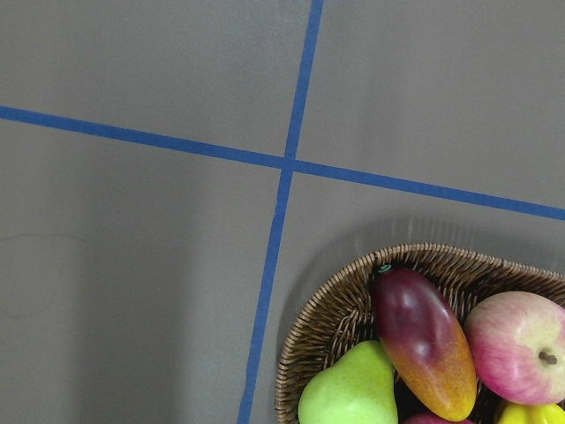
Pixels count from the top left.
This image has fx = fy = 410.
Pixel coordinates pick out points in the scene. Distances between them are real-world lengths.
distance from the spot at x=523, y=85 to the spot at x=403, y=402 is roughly 29.8 cm
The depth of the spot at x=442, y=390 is 28.9 cm.
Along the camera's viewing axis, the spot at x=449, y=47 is 35.8 cm out.
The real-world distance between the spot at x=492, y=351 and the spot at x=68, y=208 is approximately 34.6 cm.
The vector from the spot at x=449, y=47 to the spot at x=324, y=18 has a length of 11.4 cm.
